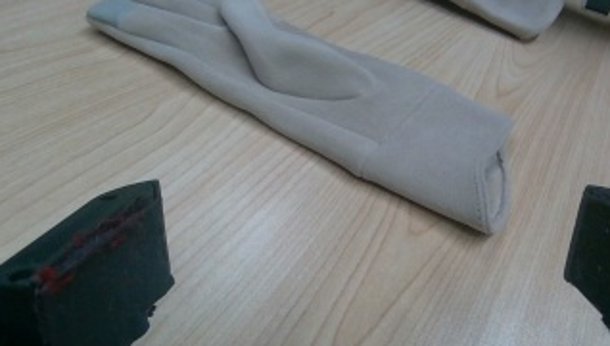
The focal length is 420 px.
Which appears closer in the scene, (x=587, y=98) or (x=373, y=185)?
(x=373, y=185)

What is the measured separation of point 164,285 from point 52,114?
0.14 meters

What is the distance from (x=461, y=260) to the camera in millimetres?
153

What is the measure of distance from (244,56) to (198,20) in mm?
37

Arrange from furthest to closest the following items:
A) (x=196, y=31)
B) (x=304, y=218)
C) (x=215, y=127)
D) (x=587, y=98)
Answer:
(x=587, y=98)
(x=196, y=31)
(x=215, y=127)
(x=304, y=218)

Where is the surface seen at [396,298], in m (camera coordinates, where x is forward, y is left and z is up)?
(0.139, -0.031, -0.043)

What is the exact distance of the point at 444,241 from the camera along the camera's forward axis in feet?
0.52

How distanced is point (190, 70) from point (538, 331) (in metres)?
0.19

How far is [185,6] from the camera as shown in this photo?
0.789 feet

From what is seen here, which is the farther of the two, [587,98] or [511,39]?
[511,39]

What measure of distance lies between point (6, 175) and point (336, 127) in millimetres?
134

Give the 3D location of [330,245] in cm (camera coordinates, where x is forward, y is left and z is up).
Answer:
(15.3, -1.0, -2.7)

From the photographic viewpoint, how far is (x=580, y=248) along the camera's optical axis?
3.26 inches

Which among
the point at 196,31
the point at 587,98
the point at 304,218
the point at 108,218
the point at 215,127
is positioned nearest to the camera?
the point at 108,218

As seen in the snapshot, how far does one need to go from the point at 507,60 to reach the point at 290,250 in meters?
0.21

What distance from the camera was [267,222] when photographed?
15.8 centimetres

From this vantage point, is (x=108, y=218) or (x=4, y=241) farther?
(x=4, y=241)

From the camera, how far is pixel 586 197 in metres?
0.08

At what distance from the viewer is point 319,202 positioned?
0.17 meters

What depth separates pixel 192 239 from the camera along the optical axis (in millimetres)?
149

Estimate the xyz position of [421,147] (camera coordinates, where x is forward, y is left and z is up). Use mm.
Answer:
(182, -52, 11)

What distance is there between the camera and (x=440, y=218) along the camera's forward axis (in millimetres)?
167

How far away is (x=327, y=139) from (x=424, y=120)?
49 mm
